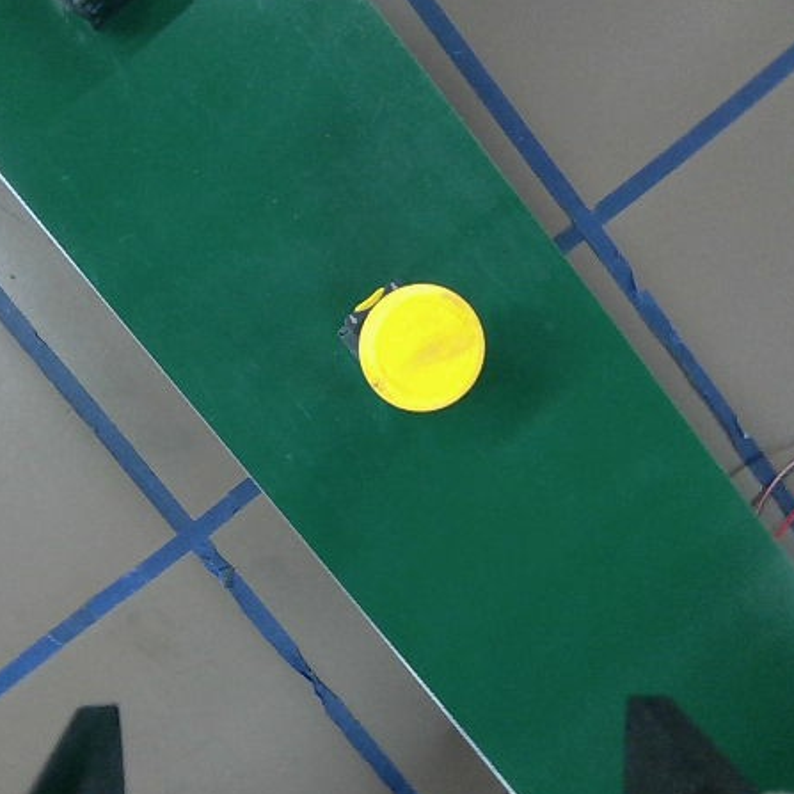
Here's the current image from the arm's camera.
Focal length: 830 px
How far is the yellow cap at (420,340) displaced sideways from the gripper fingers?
Taken left-right from the claw, the yellow cap at (420,340) is located 0.026 m right.

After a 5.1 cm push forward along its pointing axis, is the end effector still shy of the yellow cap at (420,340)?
Yes.

